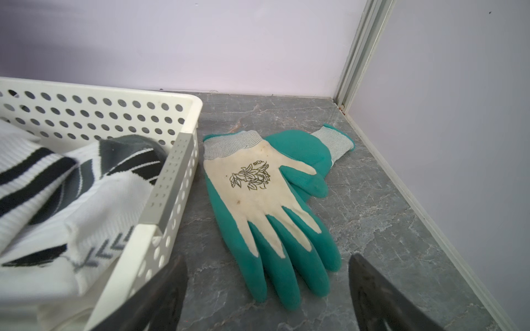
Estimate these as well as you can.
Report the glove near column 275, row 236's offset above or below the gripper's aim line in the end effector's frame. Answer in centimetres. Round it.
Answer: The gripper's vertical error to the glove near column 275, row 236, expressed in its own frame, is 4 cm down.
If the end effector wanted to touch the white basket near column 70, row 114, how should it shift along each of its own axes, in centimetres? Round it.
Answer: It's 22 cm left, 4 cm up and 14 cm forward.
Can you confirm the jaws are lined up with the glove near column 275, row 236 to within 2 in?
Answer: Yes.
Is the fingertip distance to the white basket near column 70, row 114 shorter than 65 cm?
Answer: Yes.
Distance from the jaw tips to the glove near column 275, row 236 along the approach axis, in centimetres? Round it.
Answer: Looks like 5 cm.
